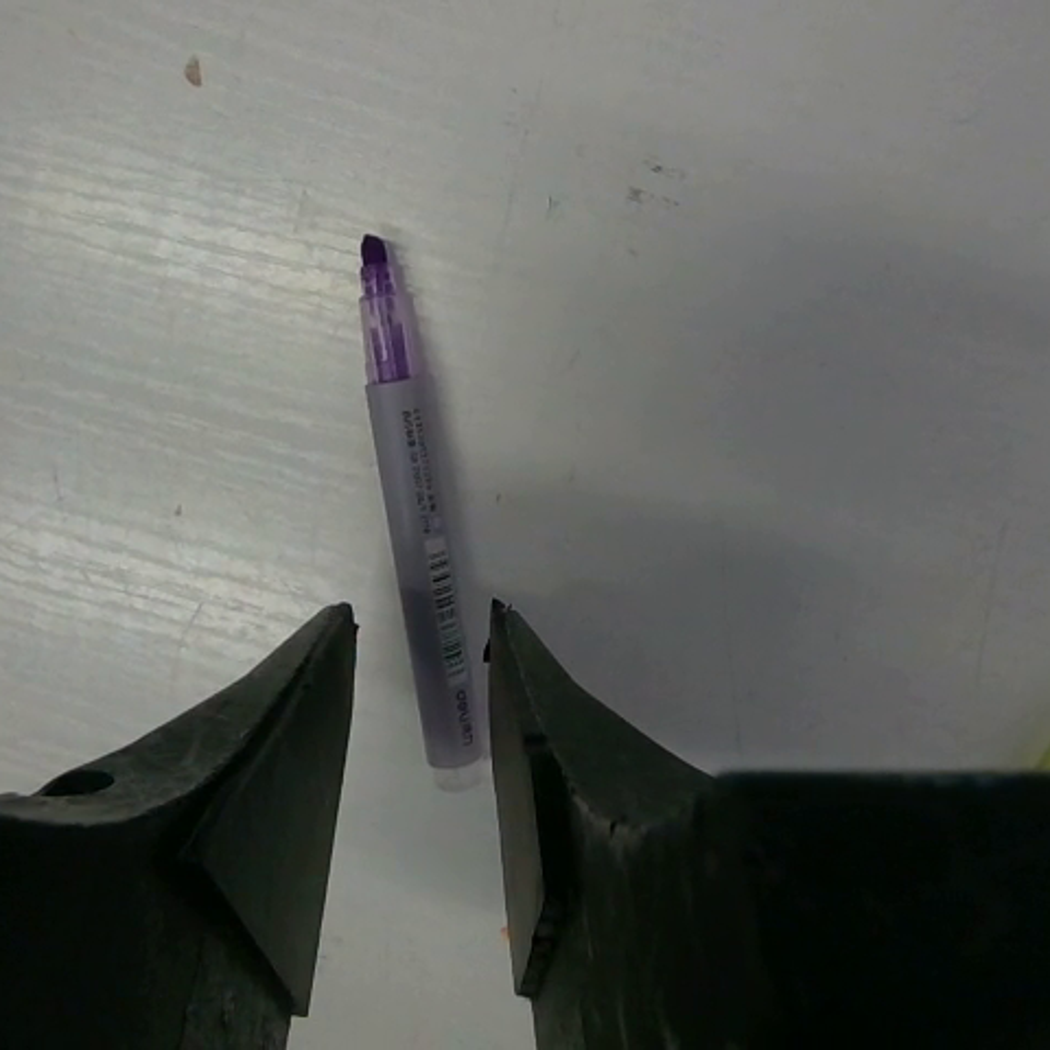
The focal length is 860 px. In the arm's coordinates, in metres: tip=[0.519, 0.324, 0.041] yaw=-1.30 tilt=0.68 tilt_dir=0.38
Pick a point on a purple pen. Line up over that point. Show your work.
Purple pen: at (403, 438)
Spot straight below the gripper: (427, 602)
Offset right in the picture ~ -0.005 m
Offset up in the picture ~ 0.031 m
Picture right, in the arm's axes = (cos(yaw), sin(yaw)) = (cos(-1.30), sin(-1.30)) = (0.267, -0.964)
Picture up, in the arm's axes = (-sin(yaw), cos(yaw)) = (0.964, 0.267)
Move = offset right * picture right + offset up * picture up = -0.005 * (0.267, -0.964) + 0.031 * (0.964, 0.267) = (0.029, 0.013) m
New position = tip + move = (0.519, 0.324) + (0.029, 0.013) = (0.548, 0.337) m
Length of the move = sqrt(0.029**2 + 0.013**2) = 0.032 m
Lined up to begin with (within 0.02 m)? 0.032 >= 0.02, so no
